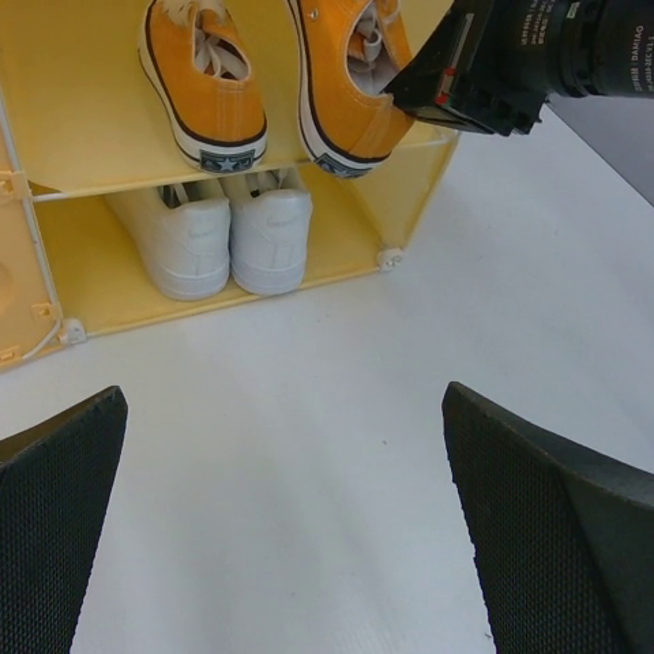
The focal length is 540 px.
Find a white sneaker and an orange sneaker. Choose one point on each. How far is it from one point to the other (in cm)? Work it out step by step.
White sneaker: at (270, 203), depth ≈ 44.5 cm
Orange sneaker: at (210, 91), depth ≈ 34.7 cm
Difference across the image ≈ 6.2 cm
Depth difference = 44.5 − 34.7 = 9.8 cm
Total distance = √(difference across the image² + depth difference²) = √(6.2² + 9.8²) = 11.6 cm
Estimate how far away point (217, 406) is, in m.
0.46
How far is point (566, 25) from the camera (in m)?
0.25
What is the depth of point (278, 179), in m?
0.45
